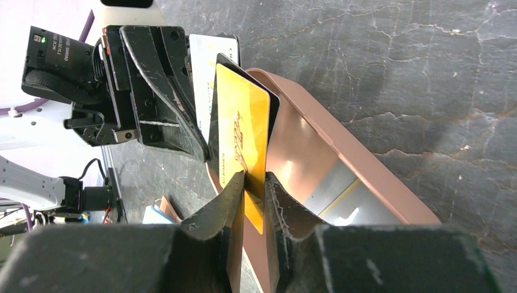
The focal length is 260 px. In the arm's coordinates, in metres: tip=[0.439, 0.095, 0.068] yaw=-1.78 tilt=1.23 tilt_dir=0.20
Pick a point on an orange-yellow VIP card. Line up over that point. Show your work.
Orange-yellow VIP card: pixel (242, 99)
Spot straight below the gripper: (314, 179)
Offset right in the image ≈ 0.020 m, ignoring height (the point only appears left of the landing spot because of the viewpoint)
Offset up in the image ≈ 0.036 m
Image right, in the arm's axes = (cos(yaw), sin(yaw)) = (cos(-1.78), sin(-1.78)) = (-0.208, -0.978)
Image up, in the arm's axes = (-sin(yaw), cos(yaw)) = (0.978, -0.208)
Move = offset right × image right + offset up × image up = 0.020 × (-0.208, -0.978) + 0.036 × (0.978, -0.208) = (0.031, -0.027) m
Target = tip + move = (0.439, 0.095) + (0.031, -0.027) = (0.470, 0.068) m
Length of the move = √(0.031² + (-0.027)²) = 0.041 m
Lined up before the move (within 0.02 m)? 0.041 ≥ 0.02, so no
